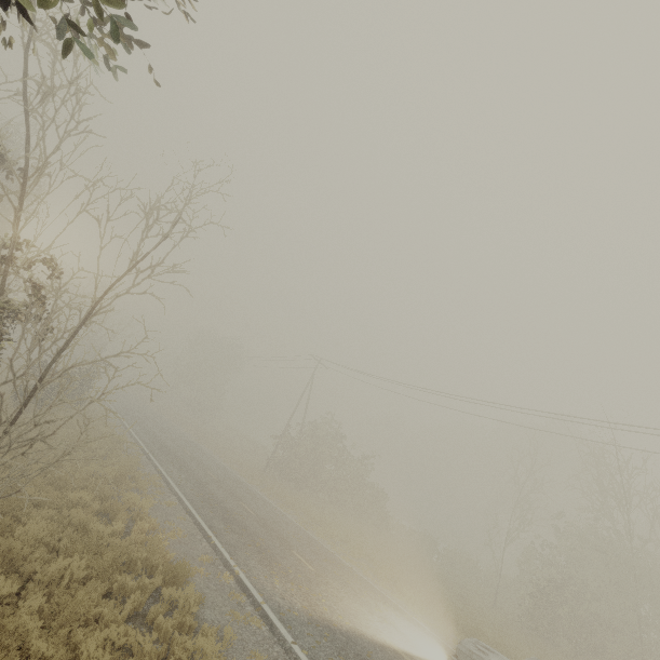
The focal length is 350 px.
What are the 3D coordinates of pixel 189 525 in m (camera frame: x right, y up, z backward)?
(-5.23, -7.29, -13.00)

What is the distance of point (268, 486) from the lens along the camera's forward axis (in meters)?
25.8

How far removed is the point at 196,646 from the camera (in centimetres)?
629

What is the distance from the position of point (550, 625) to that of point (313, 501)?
16575 millimetres

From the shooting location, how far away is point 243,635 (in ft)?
26.6

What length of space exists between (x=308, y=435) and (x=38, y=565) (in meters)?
27.7

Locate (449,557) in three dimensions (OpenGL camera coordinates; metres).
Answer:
(9.37, -17.82, -27.20)

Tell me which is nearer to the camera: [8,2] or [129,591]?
[8,2]

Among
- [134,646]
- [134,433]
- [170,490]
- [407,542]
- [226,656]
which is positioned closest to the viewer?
[134,646]

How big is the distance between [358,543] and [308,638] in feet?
43.8

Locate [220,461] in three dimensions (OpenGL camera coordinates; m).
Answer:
(-9.22, -11.15, -29.42)

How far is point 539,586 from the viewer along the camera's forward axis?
18.1m

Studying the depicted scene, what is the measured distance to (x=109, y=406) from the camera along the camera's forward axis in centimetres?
3182

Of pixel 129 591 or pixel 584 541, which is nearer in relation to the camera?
pixel 129 591

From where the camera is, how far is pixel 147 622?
7198 millimetres

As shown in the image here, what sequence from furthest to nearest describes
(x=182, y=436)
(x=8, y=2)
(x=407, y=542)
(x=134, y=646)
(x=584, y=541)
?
(x=182, y=436) > (x=407, y=542) > (x=584, y=541) > (x=134, y=646) > (x=8, y=2)

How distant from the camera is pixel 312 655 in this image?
8184 millimetres

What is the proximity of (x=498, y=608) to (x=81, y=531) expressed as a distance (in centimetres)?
2344

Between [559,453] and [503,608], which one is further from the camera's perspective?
[559,453]

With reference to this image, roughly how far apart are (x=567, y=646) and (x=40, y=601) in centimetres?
2273
